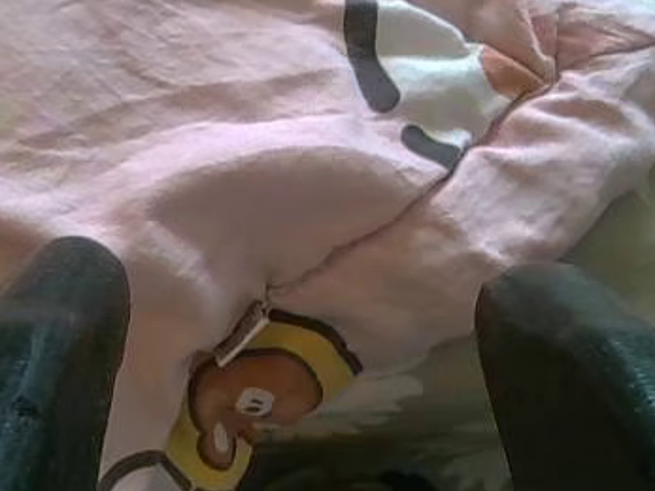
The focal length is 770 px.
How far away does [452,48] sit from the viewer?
248 mm

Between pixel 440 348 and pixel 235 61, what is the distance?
0.368 feet

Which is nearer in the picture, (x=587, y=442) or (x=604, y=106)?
(x=587, y=442)

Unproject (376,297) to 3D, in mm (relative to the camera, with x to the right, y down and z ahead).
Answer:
(14, 16, 234)

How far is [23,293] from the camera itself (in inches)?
3.15

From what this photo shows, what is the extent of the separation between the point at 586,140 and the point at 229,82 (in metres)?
0.112

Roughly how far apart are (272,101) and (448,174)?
2.31 inches

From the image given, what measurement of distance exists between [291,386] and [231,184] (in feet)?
0.240

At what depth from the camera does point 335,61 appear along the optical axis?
231 millimetres

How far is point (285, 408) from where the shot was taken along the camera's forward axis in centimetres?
24.3

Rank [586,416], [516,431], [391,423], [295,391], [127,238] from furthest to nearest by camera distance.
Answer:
[391,423], [295,391], [127,238], [516,431], [586,416]

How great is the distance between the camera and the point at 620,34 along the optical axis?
0.822 ft

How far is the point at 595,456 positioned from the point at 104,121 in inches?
6.12

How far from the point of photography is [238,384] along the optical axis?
231mm

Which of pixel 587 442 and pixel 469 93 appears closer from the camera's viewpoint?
pixel 587 442

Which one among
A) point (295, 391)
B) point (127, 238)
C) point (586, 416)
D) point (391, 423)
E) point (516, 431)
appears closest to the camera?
point (586, 416)

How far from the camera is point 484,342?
4.16 inches

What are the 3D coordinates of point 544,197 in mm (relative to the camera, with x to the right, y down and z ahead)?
(65, -15, 237)

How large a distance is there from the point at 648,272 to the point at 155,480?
17.3 cm

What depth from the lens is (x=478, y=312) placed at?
107 millimetres

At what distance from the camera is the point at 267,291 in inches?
8.88

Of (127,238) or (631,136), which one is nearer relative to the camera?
(127,238)

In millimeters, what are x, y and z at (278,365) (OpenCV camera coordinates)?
(-16, 37, 236)
